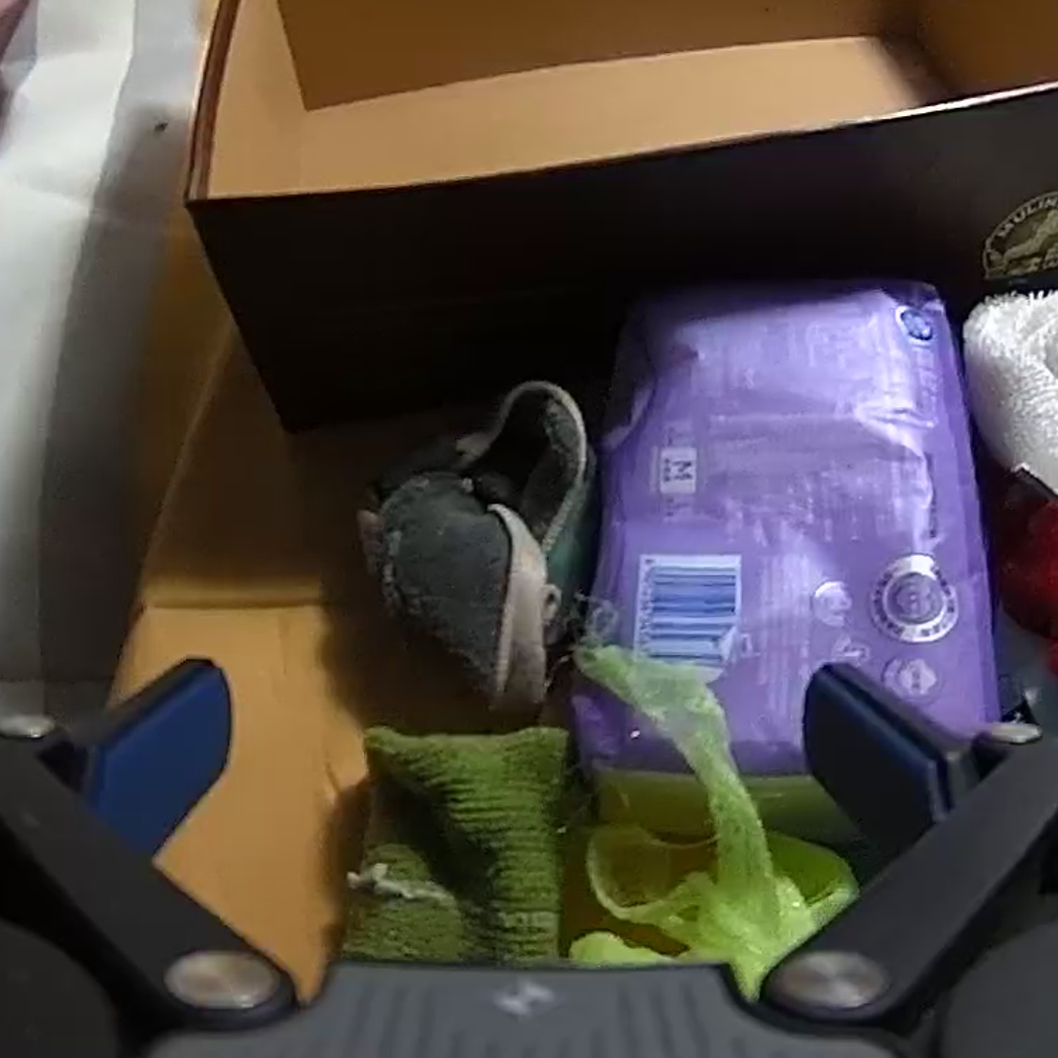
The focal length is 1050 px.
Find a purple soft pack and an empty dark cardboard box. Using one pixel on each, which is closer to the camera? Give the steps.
Purple soft pack: at (795, 515), depth ≈ 26.1 cm
Empty dark cardboard box: at (641, 235), depth ≈ 29.7 cm
Depths: 26.1 < 29.7
Closer to the camera: purple soft pack
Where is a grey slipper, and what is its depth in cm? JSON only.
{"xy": [487, 543], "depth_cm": 28.9}
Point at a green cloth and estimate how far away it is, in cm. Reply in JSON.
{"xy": [459, 837], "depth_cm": 24.3}
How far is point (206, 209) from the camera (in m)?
0.283
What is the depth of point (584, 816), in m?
0.244
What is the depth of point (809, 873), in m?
0.231
